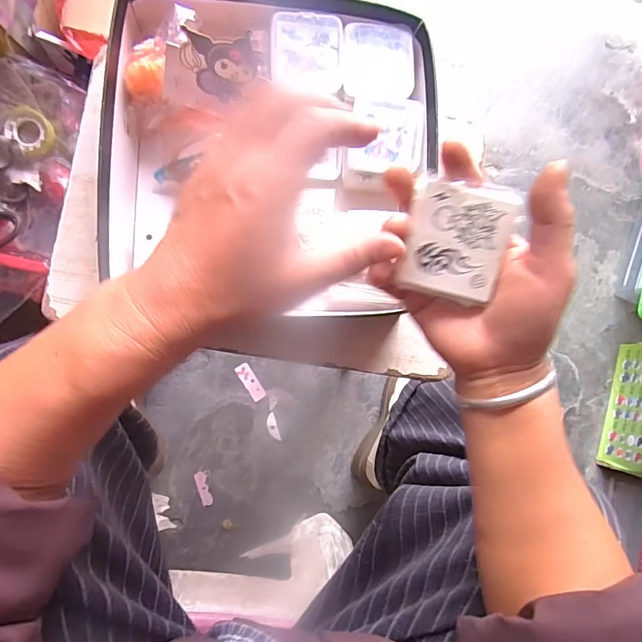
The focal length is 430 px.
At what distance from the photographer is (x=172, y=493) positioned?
0.72 m

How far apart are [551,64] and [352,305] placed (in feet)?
2.84

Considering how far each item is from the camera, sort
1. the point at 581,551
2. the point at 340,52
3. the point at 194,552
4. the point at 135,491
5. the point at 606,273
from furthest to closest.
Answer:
the point at 606,273, the point at 194,552, the point at 135,491, the point at 340,52, the point at 581,551

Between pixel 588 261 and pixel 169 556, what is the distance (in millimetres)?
950

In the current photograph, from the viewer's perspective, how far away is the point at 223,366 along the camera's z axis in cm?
74.8

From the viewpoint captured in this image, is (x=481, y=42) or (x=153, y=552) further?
(x=481, y=42)

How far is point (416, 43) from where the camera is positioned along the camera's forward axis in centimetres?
32.3

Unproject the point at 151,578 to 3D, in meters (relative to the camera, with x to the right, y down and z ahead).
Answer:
(-0.134, 0.203, 0.337)

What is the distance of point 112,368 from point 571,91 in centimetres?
104.4

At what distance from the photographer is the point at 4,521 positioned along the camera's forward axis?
17.6cm

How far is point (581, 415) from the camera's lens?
2.779ft

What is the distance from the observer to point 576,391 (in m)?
0.84

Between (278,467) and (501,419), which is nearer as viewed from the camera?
(501,419)

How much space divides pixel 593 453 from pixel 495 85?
2.445ft

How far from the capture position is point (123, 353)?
7.30 inches

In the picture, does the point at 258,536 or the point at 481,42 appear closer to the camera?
the point at 258,536

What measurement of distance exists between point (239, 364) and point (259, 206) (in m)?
0.59

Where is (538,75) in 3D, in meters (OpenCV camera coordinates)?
(0.441, -0.496, 0.866)

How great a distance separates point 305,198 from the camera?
1.101 feet

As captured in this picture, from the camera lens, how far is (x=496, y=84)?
845mm

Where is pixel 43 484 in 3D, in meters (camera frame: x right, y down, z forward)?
(-0.128, 0.075, 0.197)

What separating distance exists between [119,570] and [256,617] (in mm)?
199

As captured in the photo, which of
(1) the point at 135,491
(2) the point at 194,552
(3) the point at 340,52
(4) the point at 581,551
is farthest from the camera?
(2) the point at 194,552
